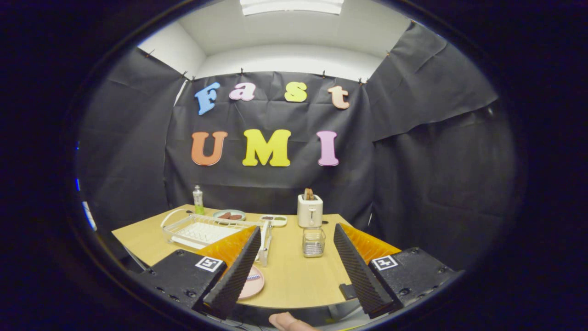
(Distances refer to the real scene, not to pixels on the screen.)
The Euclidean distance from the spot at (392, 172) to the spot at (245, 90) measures 139.1 centimetres.
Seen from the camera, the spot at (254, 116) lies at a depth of 107.1 centimetres.
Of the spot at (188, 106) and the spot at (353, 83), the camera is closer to the spot at (188, 106).
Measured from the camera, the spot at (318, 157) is 111.4 centimetres away.
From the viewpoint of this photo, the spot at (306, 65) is 116.2 centimetres away.
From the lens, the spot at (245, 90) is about 106.1 centimetres away.
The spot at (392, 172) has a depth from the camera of 89.1 centimetres.
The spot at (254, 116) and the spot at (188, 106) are 72.3 centimetres apart.
